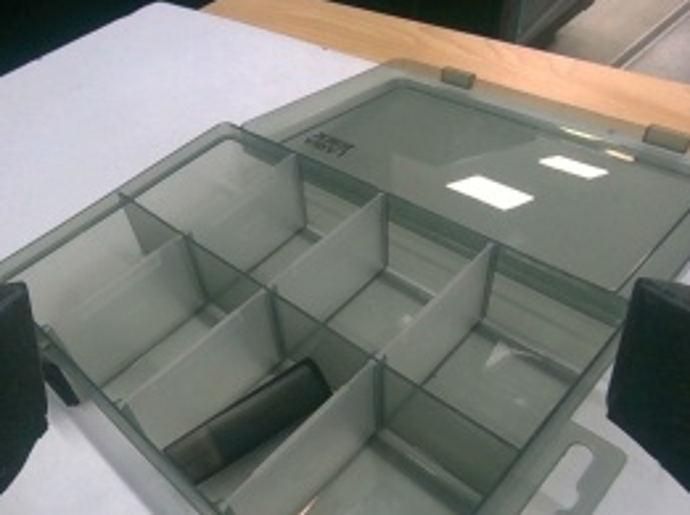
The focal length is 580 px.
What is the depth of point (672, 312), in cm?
7.3
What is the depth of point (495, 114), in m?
0.318
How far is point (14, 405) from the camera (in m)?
0.072
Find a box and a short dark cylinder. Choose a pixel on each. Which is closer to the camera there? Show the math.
Box: pixel (522, 194), depth ≈ 27.4 cm
Short dark cylinder: pixel (247, 421), depth ≈ 19.2 cm
Depths: 19.2 < 27.4
Closer: short dark cylinder
